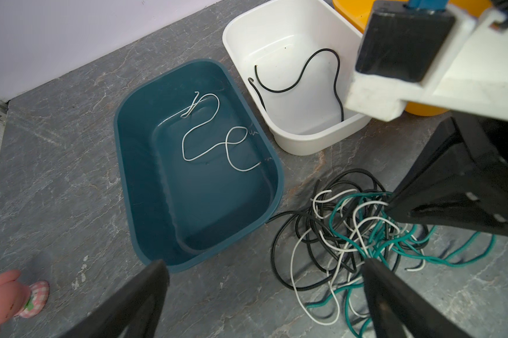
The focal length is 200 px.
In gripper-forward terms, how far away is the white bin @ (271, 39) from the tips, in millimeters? 349 mm
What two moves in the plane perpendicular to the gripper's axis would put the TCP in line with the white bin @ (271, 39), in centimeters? right 2.4 cm / up 11.0 cm
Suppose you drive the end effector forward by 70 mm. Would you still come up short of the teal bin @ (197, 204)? yes
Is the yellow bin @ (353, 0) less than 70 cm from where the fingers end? yes
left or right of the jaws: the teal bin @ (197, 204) left
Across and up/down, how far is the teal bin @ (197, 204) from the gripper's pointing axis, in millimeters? left 82 mm / down 81 mm
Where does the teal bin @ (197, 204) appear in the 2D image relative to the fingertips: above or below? above
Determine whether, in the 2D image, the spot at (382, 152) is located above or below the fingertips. above
